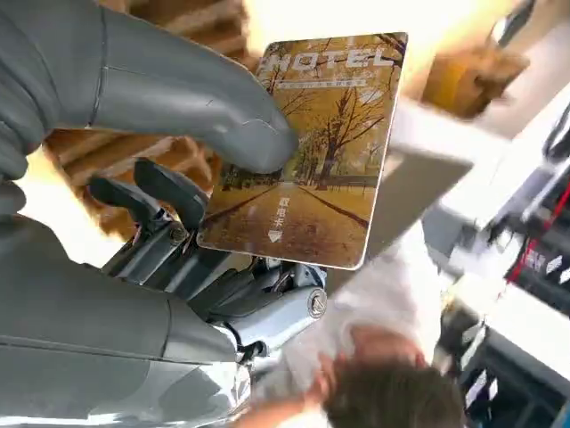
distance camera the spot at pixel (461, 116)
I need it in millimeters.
Its depth is about 785 millimeters.
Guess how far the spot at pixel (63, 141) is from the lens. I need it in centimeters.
Around 29.8 centimeters.
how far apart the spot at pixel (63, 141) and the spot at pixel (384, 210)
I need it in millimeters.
They're about 361 millimeters apart.
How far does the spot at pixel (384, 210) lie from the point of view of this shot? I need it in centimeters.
Approximately 49.4 centimeters.
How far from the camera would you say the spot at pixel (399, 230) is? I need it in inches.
18.2 inches from the camera.
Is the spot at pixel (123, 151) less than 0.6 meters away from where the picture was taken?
Yes.
